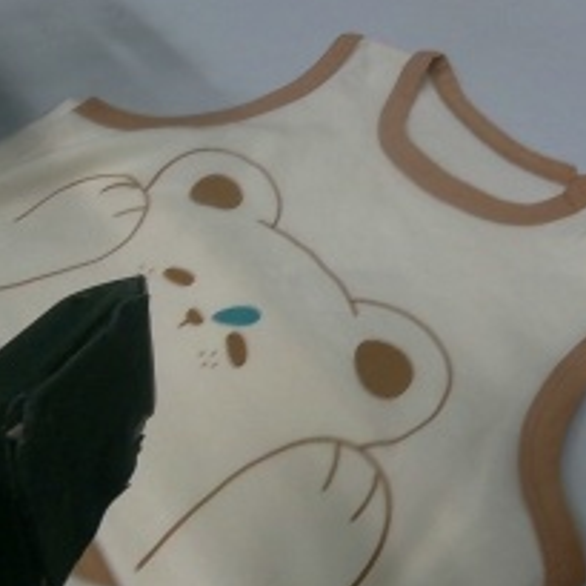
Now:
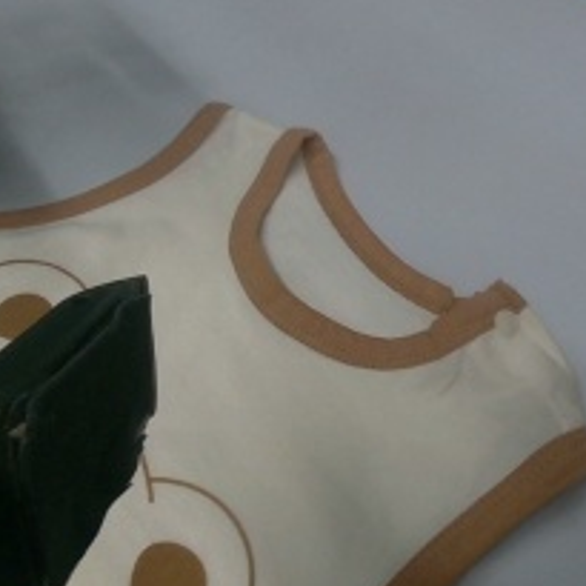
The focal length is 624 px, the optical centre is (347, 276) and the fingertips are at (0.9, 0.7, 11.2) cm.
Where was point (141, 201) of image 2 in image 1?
[298, 108]
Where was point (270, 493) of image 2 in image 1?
[448, 308]
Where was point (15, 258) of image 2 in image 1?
[204, 147]
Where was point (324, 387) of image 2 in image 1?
[478, 237]
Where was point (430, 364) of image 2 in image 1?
[567, 218]
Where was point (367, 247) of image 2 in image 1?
[495, 140]
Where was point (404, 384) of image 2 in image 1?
[546, 234]
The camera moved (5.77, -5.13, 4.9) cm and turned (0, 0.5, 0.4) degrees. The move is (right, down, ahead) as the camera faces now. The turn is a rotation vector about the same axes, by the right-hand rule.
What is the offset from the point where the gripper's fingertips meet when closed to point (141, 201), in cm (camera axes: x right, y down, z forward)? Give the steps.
Same point in image 1: (298, 108)
Lens distortion: small
Without the rotation = (298, 108) rotated by (0, -0.5, -0.4) degrees = (291, 108)
Shift in x = 291 - 141 = 150 px
Pixels from centre = 291 - 347 = -56 px
Depth = (focal length * move right - pixels from centre * move ahead) / shift = (624 * 5.77 - (-56) * 4.9) / 150 = (3600.48 - (-274.4)) / 150 = 3874.88 / 150 = 25.8 cm
Right of the camera = (x - centre x) * depth / focal length = (141 - 347) * 25.8 / 624 = -8.5 cm
Down from the camera = (y - centre y) * depth / focal length = (201 - 276) * 25.8 / 624 = -3.1 cm
From the fingertips = (right, down, depth) - fingertips = (-8.5, -3.1, 25.8) - (0.9, 0.7, 11.2) = (-9.4, -3.8, 14.6) cm
If I closed now, would that point be between the fingertips? no
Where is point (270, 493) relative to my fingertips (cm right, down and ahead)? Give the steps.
Same point in image 1: (448, 308)
Lens distortion: small
Without the rotation = (448, 308) rotated by (0, -0.5, -0.4) degrees = (443, 307)
Shift in y = 307 - 493 = -186 px
Pixels from centre = 307 - 276 = 31 px
Depth = (focal length * move down - pixels from centre * move ahead) / shift = (624 * (-5.13) - 31 * 4.9) / (-186) = (-3201.12 - 151.9) / (-186) = -3353.02 / (-186) = 18.0 cm
Right of the camera = (x - centre x) * depth / focal length = (270 - 347) * 18.0 / 624 = -2.2 cm
Down from the camera = (y - centre y) * depth / focal length = (493 - 276) * 18.0 / 624 = 6.3 cm
From the fingertips = (right, down, depth) - fingertips = (-2.2, 6.3, 18.0) - (0.9, 0.7, 11.2) = (-3.1, 5.6, 6.8) cm
If I closed now, would that point be between the fingertips? no
